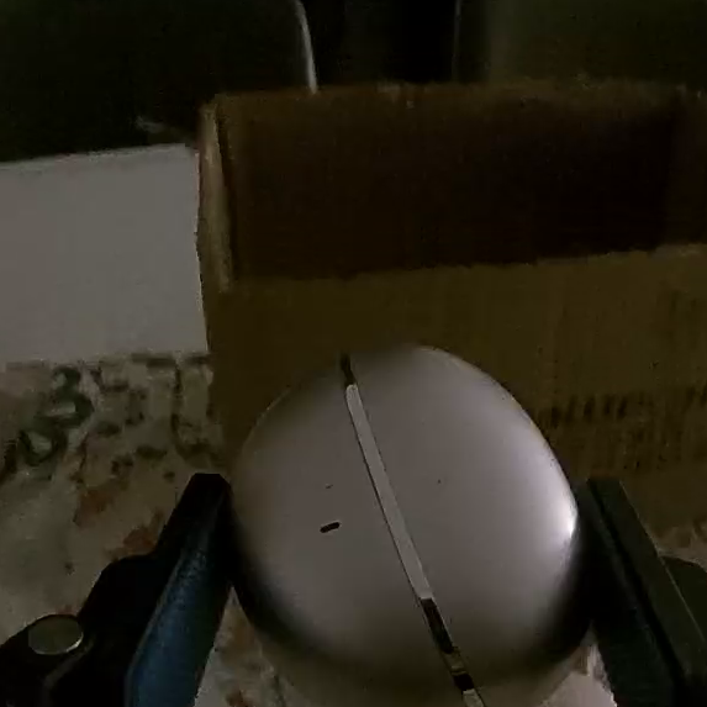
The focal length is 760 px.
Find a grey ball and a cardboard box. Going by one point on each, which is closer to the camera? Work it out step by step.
Grey ball: at (401, 500), depth: about 9.9 cm
Cardboard box: at (634, 260), depth: about 21.3 cm
Compare the depths: 9.9 < 21.3
Closer to the camera: grey ball
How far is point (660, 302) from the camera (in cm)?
22.5
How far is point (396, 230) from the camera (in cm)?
35.6
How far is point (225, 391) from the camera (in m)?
0.214
